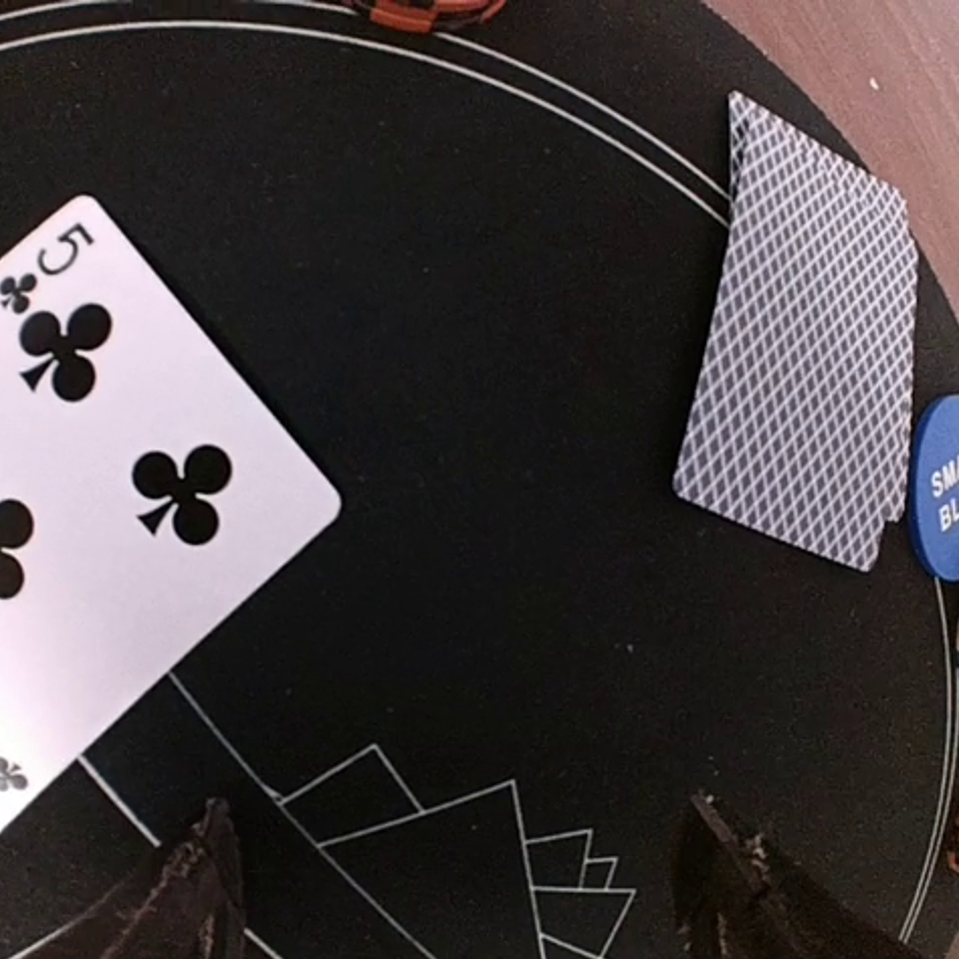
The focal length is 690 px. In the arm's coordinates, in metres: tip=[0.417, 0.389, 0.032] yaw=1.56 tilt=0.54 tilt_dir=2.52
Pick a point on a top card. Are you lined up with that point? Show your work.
Top card: at (59, 489)
Going straight down, the gripper lands at: (437, 812)
Gap right in the picture ≈ -0.055 m
Gap up in the picture ≈ 0.054 m
Picture right, in the arm's axes = (cos(yaw), sin(yaw)) = (cos(1.56), sin(1.56)) = (0.011, 1.000)
Picture up, in the arm's axes = (-sin(yaw), cos(yaw)) = (-1.000, 0.011)
Move = gap right × picture right + gap up × picture up = -0.055 × (0.011, 1.000) + 0.054 × (-1.000, 0.011) = (-0.055, -0.054) m
Goal = tip + move = (0.417, 0.389) + (-0.055, -0.054) = (0.362, 0.335) m
Distance to move = √((-0.055)² + (-0.054)²) = 0.077 m
Lined up (within 0.02 m)? 0.077 ≥ 0.02, so no
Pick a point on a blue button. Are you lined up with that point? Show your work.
Blue button: at (955, 453)
Going straight down, the gripper lands at: (437, 812)
Gap right in the picture ≈ 0.139 m
Gap up in the picture ≈ 0.060 m
Picture right, in the arm's axes = (cos(yaw), sin(yaw)) = (cos(1.56), sin(1.56)) = (0.011, 1.000)
Picture up, in the arm's axes = (-sin(yaw), cos(yaw)) = (-1.000, 0.011)
Move = gap right × picture right + gap up × picture up = 0.139 × (0.011, 1.000) + 0.060 × (-1.000, 0.011) = (-0.058, 0.140) m
Goal = tip + move = (0.417, 0.389) + (-0.058, 0.140) = (0.359, 0.529) m
Distance to move = √((-0.058)² + 0.140²) = 0.152 m
Lined up (within 0.02 m)? 0.152 ≥ 0.02, so no
